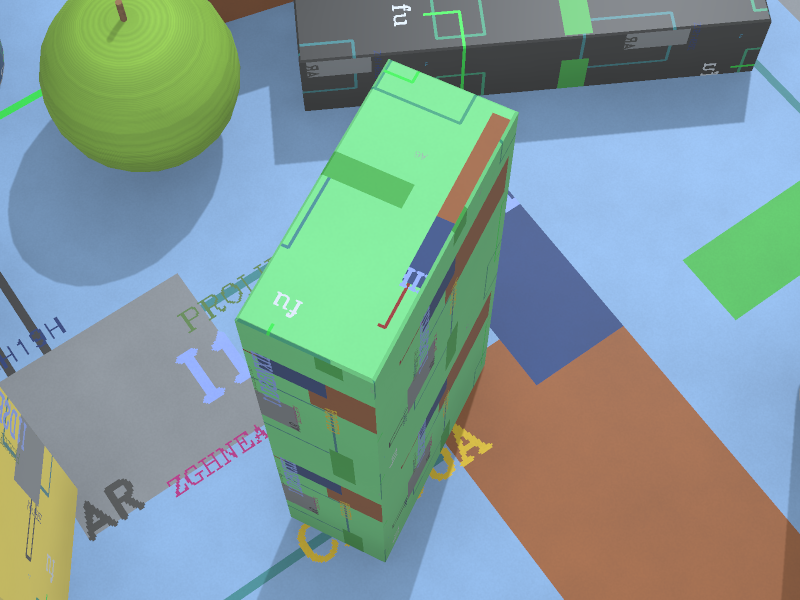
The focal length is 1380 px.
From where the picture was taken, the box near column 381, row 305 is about 33 cm away.
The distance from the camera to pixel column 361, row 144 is 35 cm.
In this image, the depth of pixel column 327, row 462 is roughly 41 cm.
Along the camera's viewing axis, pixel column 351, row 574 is 49 cm out.
